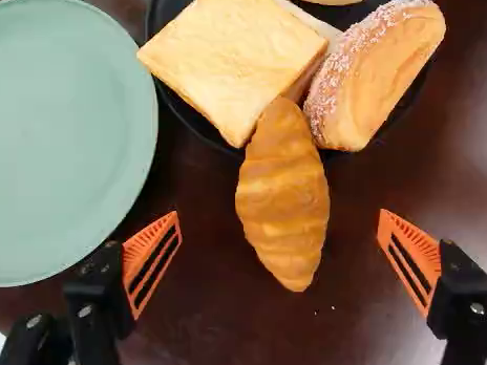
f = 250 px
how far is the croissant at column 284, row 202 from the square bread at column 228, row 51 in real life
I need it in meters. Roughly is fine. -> about 0.13 m
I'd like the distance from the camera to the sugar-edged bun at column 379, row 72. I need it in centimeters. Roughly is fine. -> about 17 cm
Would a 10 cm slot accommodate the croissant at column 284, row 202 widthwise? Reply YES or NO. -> YES
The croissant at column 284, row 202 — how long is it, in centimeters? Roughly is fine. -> about 14 cm
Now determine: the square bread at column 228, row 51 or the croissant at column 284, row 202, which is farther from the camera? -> the square bread
